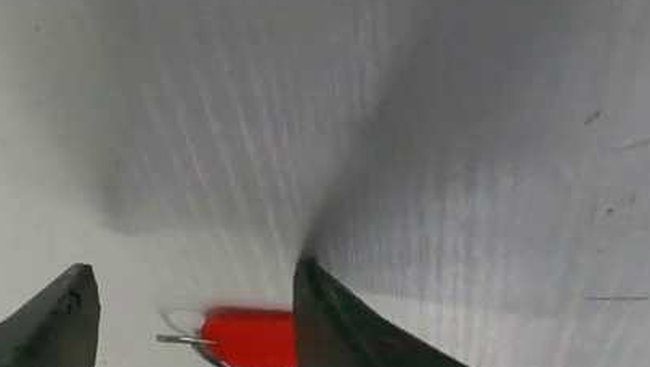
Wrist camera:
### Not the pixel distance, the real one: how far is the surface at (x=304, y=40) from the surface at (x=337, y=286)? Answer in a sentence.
Measured in 3D, the distance from the surface at (x=304, y=40) to the surface at (x=337, y=286) is 4.8 centimetres.

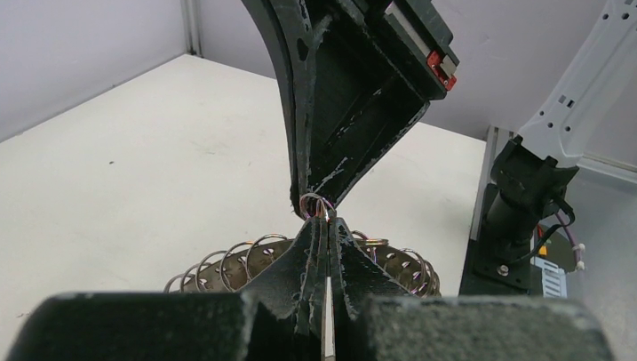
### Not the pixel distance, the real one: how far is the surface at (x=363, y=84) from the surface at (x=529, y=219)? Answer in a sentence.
Measured in 3D, the distance from the surface at (x=363, y=84) to the surface at (x=529, y=219) is 40.0 centimetres.

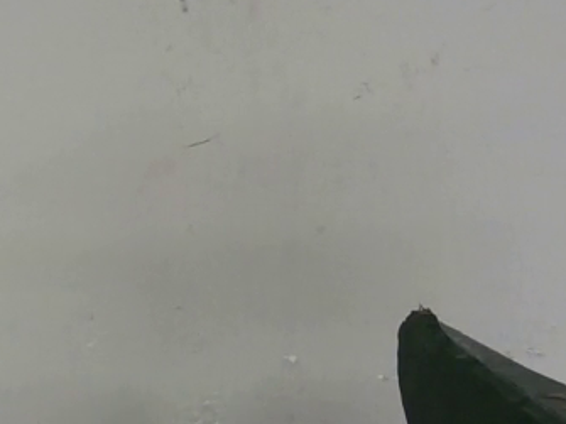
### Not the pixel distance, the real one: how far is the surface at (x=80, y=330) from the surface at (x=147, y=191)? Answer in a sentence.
Measured in 3D, the distance from the surface at (x=80, y=330) to the surface at (x=147, y=191) is 5.9 centimetres.

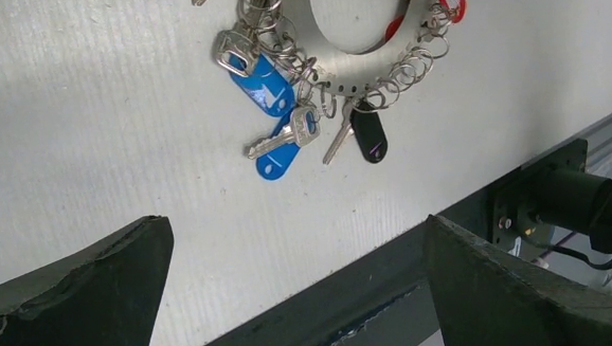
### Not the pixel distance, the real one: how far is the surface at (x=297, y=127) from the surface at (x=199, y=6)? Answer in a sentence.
Measured in 3D, the distance from the surface at (x=297, y=127) to the surface at (x=199, y=6) is 9.1 centimetres.

